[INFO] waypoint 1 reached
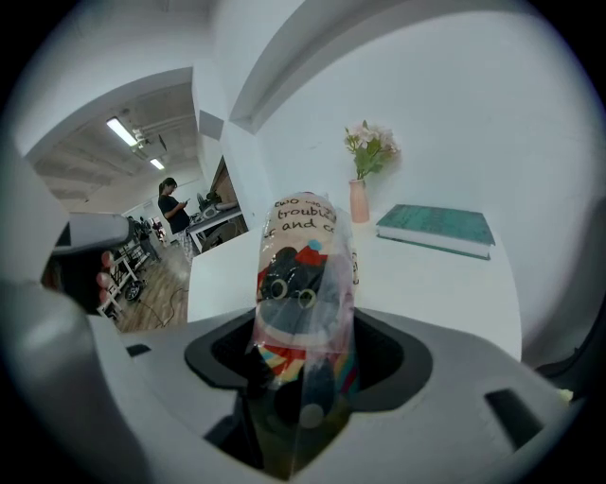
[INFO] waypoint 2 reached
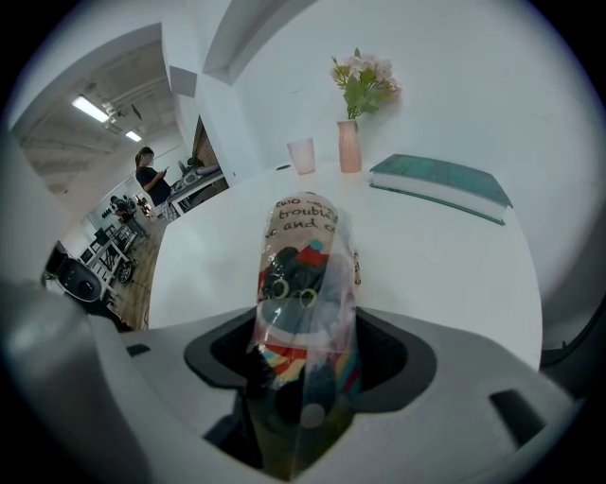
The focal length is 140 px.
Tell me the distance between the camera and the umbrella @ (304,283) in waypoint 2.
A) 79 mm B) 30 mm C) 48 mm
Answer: A
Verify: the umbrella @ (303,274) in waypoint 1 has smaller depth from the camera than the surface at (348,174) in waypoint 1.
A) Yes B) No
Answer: A
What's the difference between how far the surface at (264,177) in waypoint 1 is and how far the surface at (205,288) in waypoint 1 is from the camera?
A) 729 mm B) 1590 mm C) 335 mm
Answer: A
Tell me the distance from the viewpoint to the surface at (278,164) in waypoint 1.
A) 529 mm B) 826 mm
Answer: B
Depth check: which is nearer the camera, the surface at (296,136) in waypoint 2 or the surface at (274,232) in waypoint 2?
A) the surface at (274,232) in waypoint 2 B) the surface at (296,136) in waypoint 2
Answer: A
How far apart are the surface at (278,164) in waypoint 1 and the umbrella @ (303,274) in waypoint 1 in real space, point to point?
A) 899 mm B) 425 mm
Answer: A
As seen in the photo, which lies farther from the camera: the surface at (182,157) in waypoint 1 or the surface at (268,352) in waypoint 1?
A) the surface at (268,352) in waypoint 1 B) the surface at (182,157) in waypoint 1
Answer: B
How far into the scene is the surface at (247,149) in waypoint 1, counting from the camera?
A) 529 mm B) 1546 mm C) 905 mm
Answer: C
